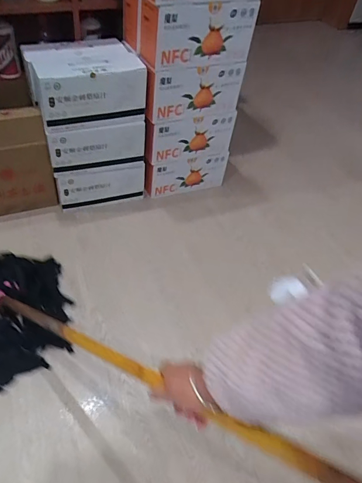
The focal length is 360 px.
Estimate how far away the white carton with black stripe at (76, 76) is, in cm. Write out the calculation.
Edges: (28, 84), (147, 76)
True span ≈ 35.5 cm
Span in pixels = √((147 - 28)² + (84 - 76)²) = 119 px
Depth = focal length × true span / span in pixels = 360 × 35.5 / 119 = 107.4 cm
